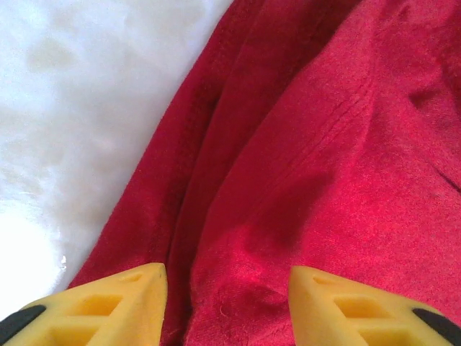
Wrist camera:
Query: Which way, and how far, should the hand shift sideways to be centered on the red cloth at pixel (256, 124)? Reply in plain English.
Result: In the left-right direction, the red cloth is displaced from the claw by 0.4 in to the right.
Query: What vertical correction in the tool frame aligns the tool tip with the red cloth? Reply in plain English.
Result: The up/down move of the end effector in its own frame that lines it up with the red cloth is 1.6 in up.
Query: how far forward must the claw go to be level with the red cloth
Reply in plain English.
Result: Along where the gripper points, the separation between its tips and the red cloth is 1.5 in.
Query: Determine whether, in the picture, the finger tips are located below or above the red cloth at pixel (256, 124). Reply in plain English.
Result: In the picture, the finger tips are below the red cloth at pixel (256, 124).
